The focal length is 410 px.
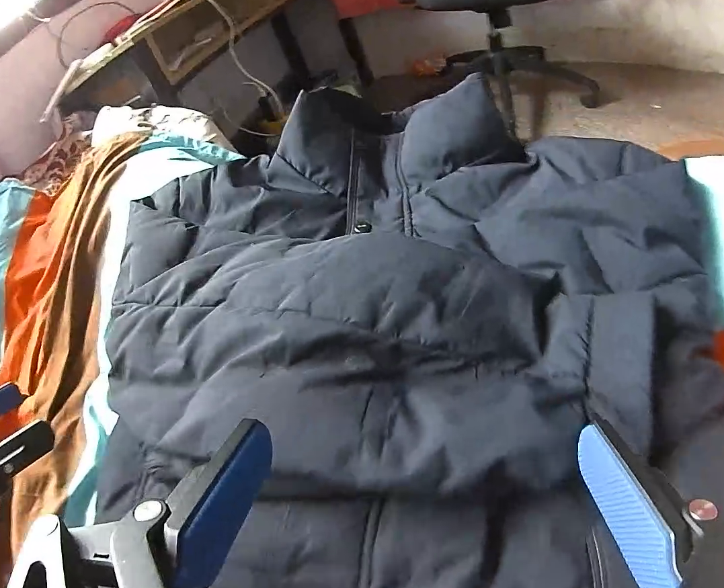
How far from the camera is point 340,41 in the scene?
1.556m

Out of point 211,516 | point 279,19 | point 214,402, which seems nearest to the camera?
point 211,516

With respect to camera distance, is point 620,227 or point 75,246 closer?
point 620,227

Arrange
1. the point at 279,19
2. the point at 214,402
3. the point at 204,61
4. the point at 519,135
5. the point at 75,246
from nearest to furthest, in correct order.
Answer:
1. the point at 214,402
2. the point at 75,246
3. the point at 204,61
4. the point at 519,135
5. the point at 279,19

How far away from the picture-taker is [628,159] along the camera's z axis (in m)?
0.279

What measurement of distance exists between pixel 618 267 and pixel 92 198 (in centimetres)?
62.3

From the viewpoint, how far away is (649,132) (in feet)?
3.264

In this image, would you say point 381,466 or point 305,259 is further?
point 305,259

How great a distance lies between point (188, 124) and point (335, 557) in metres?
0.660

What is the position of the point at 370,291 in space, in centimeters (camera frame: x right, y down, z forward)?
(0.5, -0.1, 24.3)

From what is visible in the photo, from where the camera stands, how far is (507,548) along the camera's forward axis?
171 mm

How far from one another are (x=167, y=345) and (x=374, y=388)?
17.8 centimetres

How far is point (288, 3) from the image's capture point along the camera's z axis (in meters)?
1.063

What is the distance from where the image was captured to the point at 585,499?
0.165 metres

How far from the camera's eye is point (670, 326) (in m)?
0.205

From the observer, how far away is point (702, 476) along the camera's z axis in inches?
6.13

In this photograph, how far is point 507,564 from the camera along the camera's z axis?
16.7 centimetres

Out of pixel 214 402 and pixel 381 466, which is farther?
pixel 214 402

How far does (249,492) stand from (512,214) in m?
0.259

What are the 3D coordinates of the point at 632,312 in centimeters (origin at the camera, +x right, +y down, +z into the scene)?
(16.5, 1.0, 21.4)

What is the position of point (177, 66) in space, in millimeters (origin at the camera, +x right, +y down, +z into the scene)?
(-412, -482, 723)

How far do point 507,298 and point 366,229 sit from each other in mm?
169

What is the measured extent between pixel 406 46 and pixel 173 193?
150.0 cm
